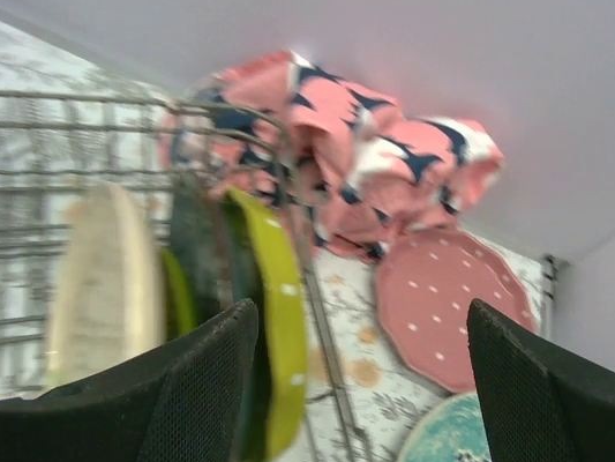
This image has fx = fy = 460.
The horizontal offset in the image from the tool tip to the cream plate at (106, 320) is six inches to the left.
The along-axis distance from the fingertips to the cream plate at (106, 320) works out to two inches.
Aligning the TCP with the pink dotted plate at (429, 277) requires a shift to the right.
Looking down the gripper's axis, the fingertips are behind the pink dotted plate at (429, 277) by nine inches.
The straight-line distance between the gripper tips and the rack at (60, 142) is seventeen inches.
